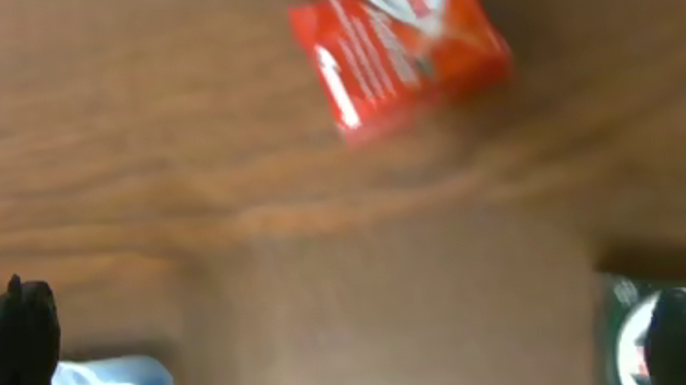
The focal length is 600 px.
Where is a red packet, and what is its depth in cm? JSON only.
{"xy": [403, 45], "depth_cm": 26.8}
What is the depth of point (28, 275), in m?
0.312
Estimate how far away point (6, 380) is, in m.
0.081
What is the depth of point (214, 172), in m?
0.307
